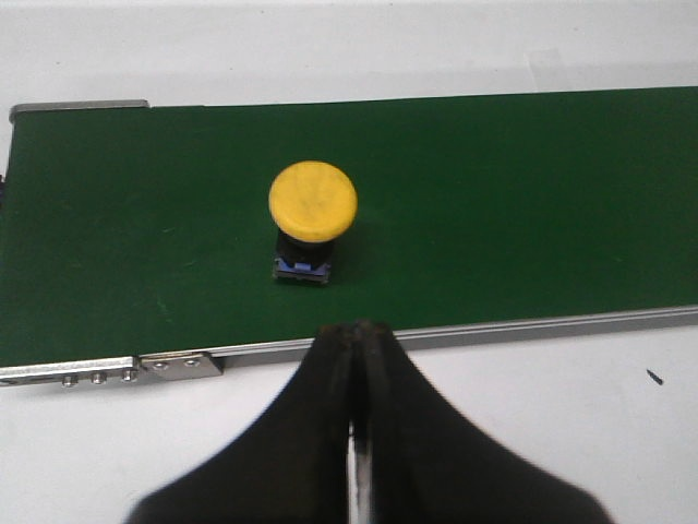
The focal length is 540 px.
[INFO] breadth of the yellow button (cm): 4
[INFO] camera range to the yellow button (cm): 23
